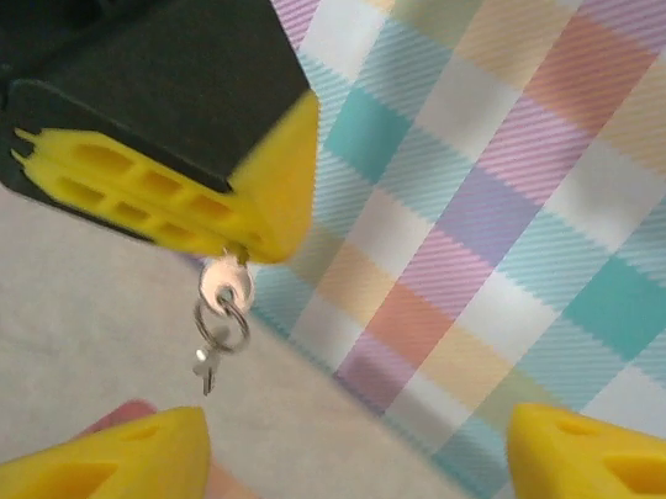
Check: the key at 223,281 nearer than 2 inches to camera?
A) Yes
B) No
B)
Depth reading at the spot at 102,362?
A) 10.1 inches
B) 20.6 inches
B)
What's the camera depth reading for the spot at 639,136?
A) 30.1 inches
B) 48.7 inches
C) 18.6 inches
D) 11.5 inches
C)
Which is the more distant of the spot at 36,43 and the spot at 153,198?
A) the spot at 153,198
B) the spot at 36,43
A)
